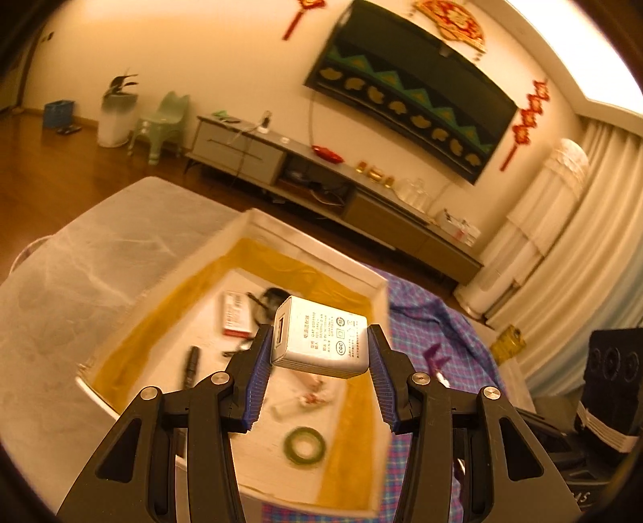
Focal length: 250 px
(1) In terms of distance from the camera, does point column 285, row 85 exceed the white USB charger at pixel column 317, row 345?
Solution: yes
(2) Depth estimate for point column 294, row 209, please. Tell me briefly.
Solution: 175.4cm or so.
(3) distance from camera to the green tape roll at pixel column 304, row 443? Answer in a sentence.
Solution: It's 23.0cm away.
